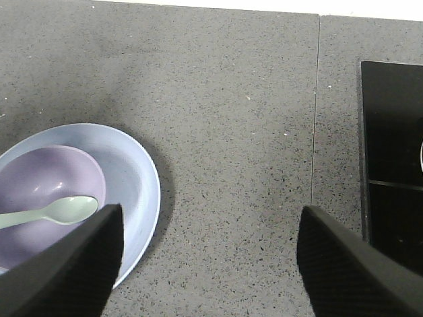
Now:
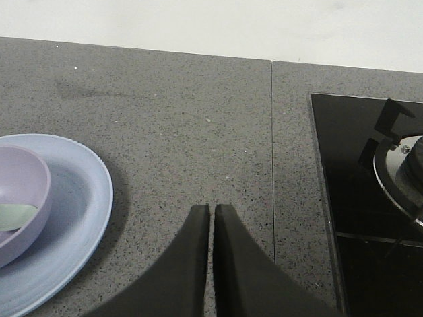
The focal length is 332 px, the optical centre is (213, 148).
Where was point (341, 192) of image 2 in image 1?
[382, 183]
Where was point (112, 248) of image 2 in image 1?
[162, 236]
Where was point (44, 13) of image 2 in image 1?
out of view
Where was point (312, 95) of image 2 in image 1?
[363, 62]
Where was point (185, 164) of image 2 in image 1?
[225, 150]
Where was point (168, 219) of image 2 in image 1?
[210, 209]
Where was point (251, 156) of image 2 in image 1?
[291, 140]
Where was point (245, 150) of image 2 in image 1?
[285, 133]
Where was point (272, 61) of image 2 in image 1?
[320, 16]
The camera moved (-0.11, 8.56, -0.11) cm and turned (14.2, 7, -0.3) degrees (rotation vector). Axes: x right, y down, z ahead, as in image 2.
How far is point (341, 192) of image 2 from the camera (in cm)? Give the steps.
In image 1: (382, 183)
Lens distortion: small
Without the rotation = (382, 183) rotated by (-14.2, -7, 0.3) degrees = (341, 267)
Shift in y = 267 - 192 = 75 px
Pixels from centre = 267 - 148 = 119 px
Depth = (focal length · move down - pixels from centre · move ahead) / shift = (332 · 8.56 - 119 · (-0.11)) / 75 = (2841.92 - (-13.09)) / 75 = 2855.01 / 75 = 38.1 cm
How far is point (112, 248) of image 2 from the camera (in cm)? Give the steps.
In image 1: (162, 236)
Lens distortion: small
Without the rotation = (162, 236) rotated by (-14.2, -7, 0.3) degrees = (111, 336)
Shift in y = 336 - 248 = 88 px
Pixels from centre = 336 - 148 = 188 px
Depth = (focal length · move down - pixels from centre · move ahead) / shift = (332 · 8.56 - 188 · (-0.11)) / 88 = (2841.92 - (-20.68)) / 88 = 2862.6 / 88 = 32.5 cm
